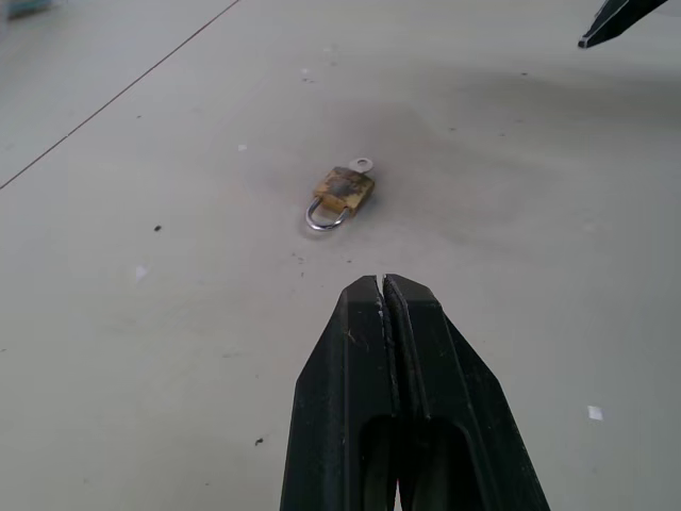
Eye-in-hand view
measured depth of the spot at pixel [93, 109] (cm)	27
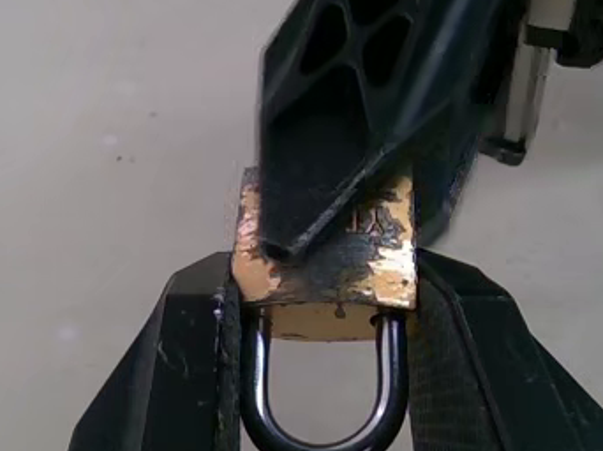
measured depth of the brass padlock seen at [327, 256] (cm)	9
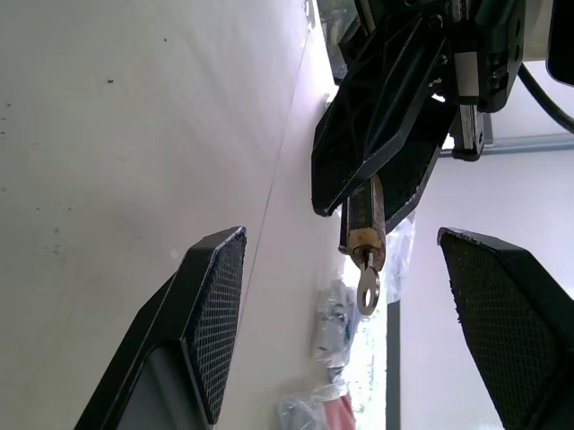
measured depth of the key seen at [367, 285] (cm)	9
